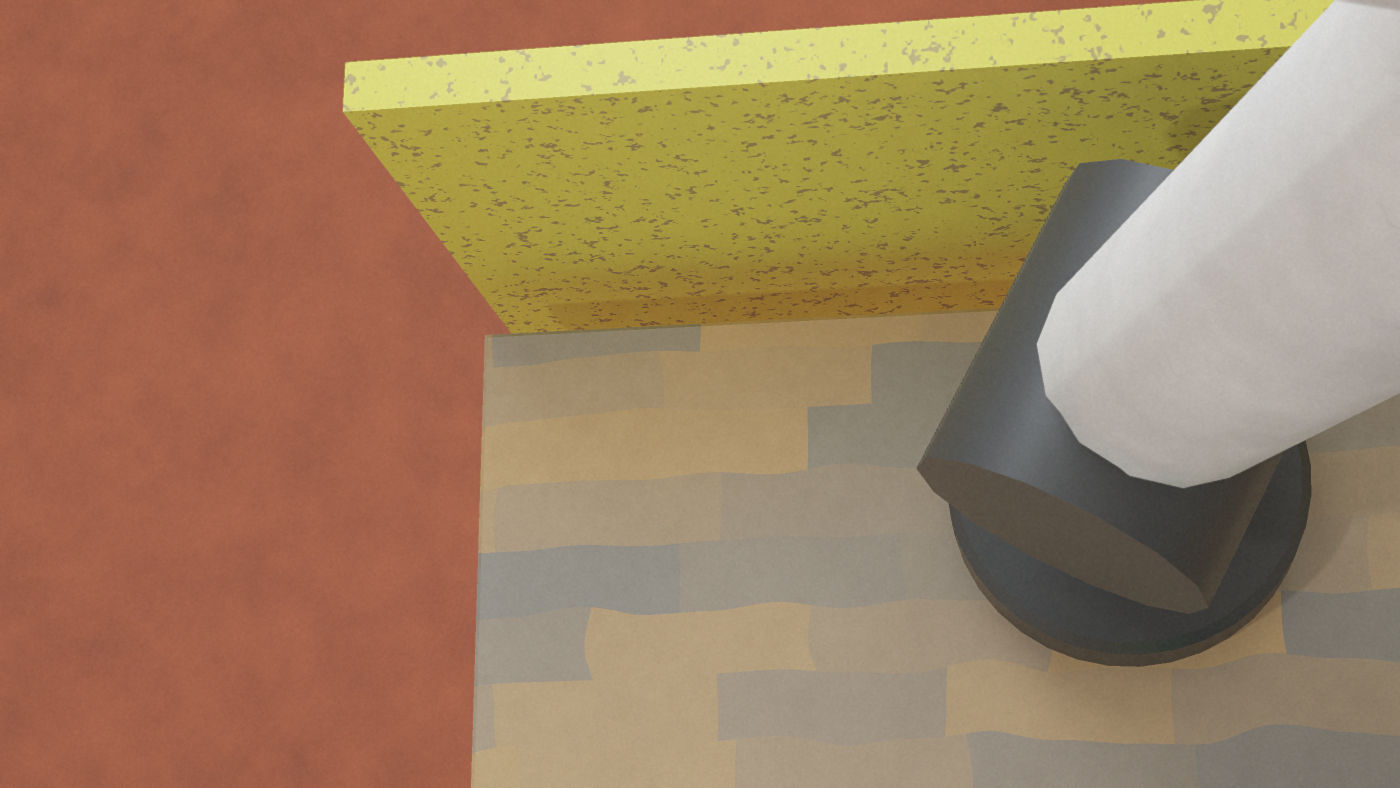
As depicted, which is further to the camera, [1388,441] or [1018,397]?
[1388,441]

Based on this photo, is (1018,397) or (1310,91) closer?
(1310,91)

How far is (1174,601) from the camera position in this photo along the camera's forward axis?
748 millimetres

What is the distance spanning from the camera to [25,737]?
1.721 metres

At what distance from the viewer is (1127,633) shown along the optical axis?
0.846 metres

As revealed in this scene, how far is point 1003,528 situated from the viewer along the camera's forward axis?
0.778 m

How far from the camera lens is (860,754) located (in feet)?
2.901

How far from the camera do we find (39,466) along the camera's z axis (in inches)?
70.38

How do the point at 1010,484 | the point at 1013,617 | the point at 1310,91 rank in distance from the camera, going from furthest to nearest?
the point at 1013,617
the point at 1010,484
the point at 1310,91

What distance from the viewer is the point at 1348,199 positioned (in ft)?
1.459

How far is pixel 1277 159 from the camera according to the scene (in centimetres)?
47.4

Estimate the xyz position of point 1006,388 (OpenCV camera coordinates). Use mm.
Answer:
(100, -2, 718)

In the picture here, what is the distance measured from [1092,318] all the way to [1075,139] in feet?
0.689

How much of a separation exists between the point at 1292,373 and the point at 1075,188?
0.743ft

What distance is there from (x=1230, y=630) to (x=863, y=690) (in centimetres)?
14.7

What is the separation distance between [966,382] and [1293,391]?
200 mm

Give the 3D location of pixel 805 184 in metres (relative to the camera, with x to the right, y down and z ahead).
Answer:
(0.042, -0.084, 0.880)

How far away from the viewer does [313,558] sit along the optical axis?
5.663ft

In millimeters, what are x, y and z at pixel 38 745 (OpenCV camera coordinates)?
(-517, 275, 1718)

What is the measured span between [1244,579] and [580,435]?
0.283 meters

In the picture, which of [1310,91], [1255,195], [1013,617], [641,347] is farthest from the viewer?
[641,347]

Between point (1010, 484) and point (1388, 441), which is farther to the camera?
point (1388, 441)

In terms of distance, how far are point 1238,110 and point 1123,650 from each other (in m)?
0.368
